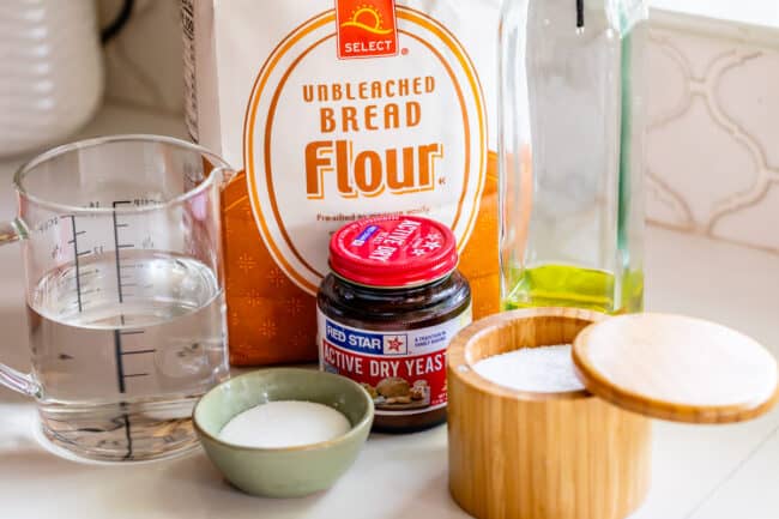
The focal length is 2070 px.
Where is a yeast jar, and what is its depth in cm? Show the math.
Position in the image: (394, 317)
Opposite edges: (390, 216), (399, 432)
Size in pixels = sqrt((399 - 390)^2 + (432 - 216)^2) = 216 px
Real size ≈ 9.2 cm
Depth = focal length * real size / size in pixels = 2070 * 9.2 / 216 = 88.2 cm
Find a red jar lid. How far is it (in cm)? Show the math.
Position in the image: (393, 252)
Opposite edges: (330, 253), (456, 249)
Size in pixels = sqrt((456 - 330)^2 + (253 - 249)^2) = 126 px
Real size ≈ 5.4 cm
Depth = focal length * real size / size in pixels = 2070 * 5.4 / 126 = 88.7 cm
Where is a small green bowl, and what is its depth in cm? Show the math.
Position in the image: (291, 459)
Opposite edges: (198, 433), (368, 428)
Size in pixels = sqrt((368 - 198)^2 + (433 - 428)^2) = 170 px
Real size ≈ 6.9 cm
Depth = focal length * real size / size in pixels = 2070 * 6.9 / 170 = 84.0 cm
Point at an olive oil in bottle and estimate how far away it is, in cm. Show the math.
Position in the image: (575, 290)
Opposite edges: (513, 288), (642, 293)
Size in pixels = sqrt((642 - 513)^2 + (293 - 288)^2) = 129 px
Real size ≈ 6.0 cm
Depth = focal length * real size / size in pixels = 2070 * 6.0 / 129 = 96.3 cm
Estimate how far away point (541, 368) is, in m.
0.843
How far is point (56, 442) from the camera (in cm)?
89.6
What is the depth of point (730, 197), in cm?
106.3
